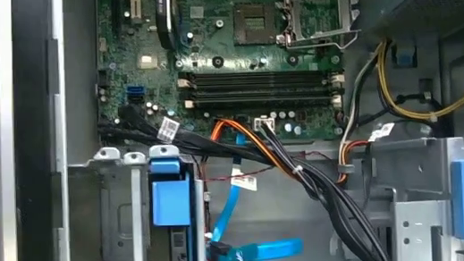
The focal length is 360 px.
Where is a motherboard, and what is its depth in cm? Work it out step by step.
Pixel: (218, 29)
Edges: (98, 41), (344, 41)
Size in the image = 344 - 98 = 246 px
Physical size ≈ 24.0 cm
Distance = focal length × physical size / size in the image = 360 × 24.0 / 246 = 35.1 cm
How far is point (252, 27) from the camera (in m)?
0.355
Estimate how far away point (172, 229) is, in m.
0.215
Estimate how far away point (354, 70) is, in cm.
36.4
